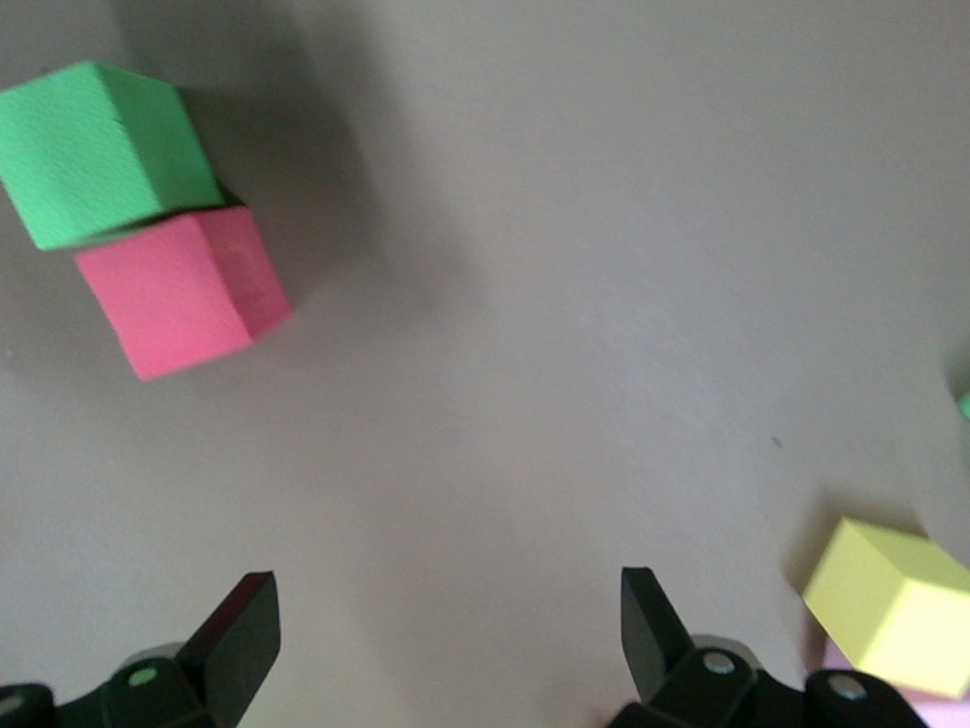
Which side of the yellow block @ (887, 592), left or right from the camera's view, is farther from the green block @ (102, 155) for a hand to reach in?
right
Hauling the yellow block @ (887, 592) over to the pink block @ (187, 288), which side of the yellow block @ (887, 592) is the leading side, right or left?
left
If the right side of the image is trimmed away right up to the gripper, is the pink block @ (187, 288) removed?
no
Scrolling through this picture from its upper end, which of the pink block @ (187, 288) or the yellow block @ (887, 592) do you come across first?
the pink block
